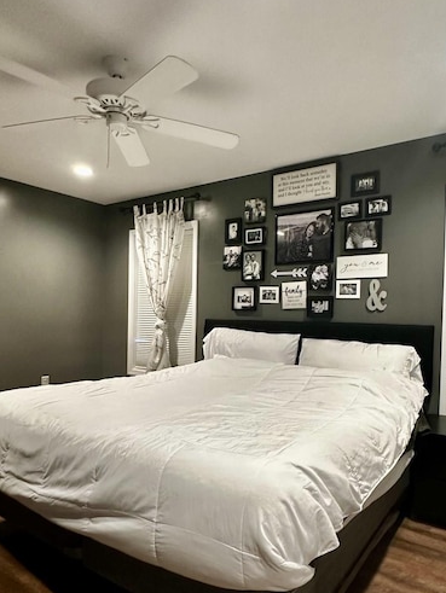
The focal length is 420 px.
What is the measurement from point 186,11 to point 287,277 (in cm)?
234

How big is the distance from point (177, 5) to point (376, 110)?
59.6 inches

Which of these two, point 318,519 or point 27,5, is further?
point 27,5

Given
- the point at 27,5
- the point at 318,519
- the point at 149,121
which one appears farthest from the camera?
the point at 149,121

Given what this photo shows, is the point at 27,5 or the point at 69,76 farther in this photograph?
the point at 69,76

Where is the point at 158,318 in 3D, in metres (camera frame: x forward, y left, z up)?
(4.64, 0.69, -0.26)

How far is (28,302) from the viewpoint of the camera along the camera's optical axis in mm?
4688

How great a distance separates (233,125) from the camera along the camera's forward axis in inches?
123

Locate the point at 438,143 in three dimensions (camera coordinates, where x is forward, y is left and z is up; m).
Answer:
(3.15, -1.60, 1.12)

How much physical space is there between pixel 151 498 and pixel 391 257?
267cm

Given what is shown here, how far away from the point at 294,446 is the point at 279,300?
7.85 feet

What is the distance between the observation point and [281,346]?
11.5ft

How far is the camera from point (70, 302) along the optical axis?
510 cm

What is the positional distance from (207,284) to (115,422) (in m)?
2.66

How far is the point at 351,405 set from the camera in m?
2.28

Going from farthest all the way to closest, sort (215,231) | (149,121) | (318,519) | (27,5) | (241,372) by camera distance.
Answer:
1. (215,231)
2. (241,372)
3. (149,121)
4. (27,5)
5. (318,519)

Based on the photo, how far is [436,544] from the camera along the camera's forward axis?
2320 mm

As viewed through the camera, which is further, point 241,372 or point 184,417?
point 241,372

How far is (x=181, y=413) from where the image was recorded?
2118 millimetres

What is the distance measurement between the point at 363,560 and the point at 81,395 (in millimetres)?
1714

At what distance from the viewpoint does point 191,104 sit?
2821 millimetres

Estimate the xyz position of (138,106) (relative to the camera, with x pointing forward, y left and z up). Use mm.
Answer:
(2340, 440, 991)

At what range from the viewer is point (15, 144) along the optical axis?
11.8 ft
